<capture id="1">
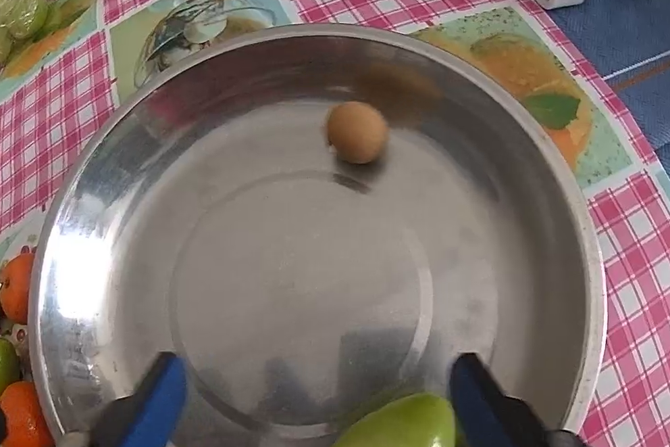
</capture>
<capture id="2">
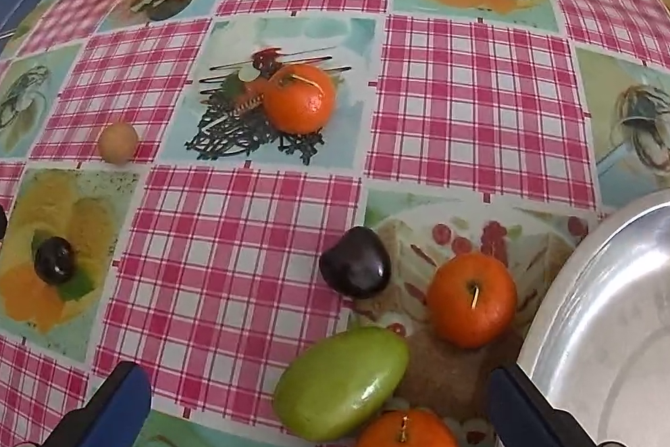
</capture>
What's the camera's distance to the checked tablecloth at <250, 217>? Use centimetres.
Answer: About 20.3 cm from the camera.
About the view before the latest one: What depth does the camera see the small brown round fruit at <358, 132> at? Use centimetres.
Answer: About 16.5 cm.
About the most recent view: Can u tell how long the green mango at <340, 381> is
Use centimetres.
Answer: That's around 5.5 cm.
